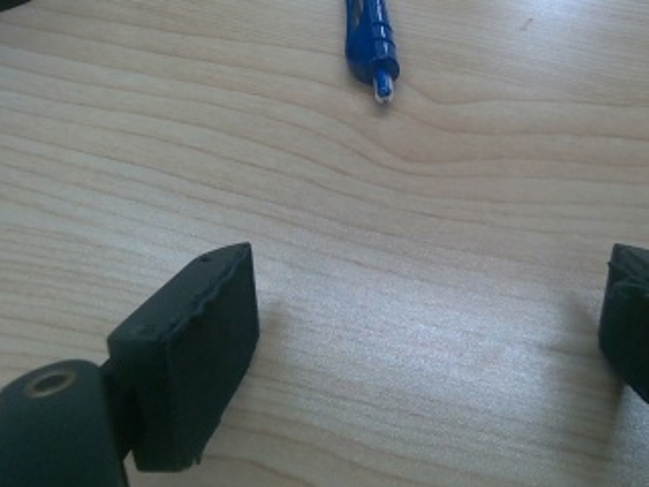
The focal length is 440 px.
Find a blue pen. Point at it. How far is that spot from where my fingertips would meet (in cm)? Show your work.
Where the fingertips would meet: at (425, 268), depth ≈ 11.2 cm
Blue pen: at (372, 55), depth ≈ 13.7 cm
Forward = object depth − fingertip depth = 13.7 − 11.2 = 2.5 cm
Right of the fingertips ≈ -1.5 cm
Down from the fingertips ≈ -6.5 cm
Distance = √(forward² + right² + down²) = √(2.5² + (-1.5)² + (-6.5)²) = 7.1 cm
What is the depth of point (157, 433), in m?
0.062
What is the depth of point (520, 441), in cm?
9.3
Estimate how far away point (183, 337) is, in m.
0.063
